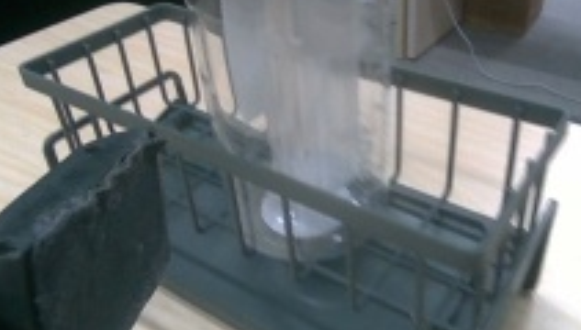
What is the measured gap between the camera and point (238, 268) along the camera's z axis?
0.963 feet

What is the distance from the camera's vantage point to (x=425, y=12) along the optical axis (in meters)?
1.808

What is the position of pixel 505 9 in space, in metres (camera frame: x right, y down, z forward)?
(0.734, -0.530, 1.949)

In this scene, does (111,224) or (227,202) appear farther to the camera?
(227,202)

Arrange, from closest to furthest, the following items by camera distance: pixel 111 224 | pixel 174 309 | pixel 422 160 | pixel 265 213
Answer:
pixel 111 224 → pixel 265 213 → pixel 174 309 → pixel 422 160

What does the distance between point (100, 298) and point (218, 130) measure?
0.489ft

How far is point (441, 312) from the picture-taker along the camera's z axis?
0.252m

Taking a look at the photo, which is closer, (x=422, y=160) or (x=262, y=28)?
(x=262, y=28)

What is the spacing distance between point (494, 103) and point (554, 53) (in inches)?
69.62

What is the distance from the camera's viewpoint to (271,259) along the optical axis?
0.293m

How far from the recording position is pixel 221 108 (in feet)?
0.704

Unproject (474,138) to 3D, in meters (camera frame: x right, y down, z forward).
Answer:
(0.124, -0.017, 0.393)

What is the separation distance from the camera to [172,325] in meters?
0.293

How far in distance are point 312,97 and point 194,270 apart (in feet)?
0.442

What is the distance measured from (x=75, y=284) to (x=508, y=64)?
1868 millimetres

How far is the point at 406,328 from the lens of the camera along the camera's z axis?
0.836 feet

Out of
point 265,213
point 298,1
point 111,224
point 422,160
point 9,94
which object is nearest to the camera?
point 111,224

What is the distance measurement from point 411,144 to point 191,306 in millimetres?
175

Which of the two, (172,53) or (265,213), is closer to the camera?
(265,213)

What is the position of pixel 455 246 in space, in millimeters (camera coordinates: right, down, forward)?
(48, 23, 171)

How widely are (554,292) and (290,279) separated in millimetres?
128

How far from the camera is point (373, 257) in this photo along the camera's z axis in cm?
28.5

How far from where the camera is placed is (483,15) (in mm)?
2011
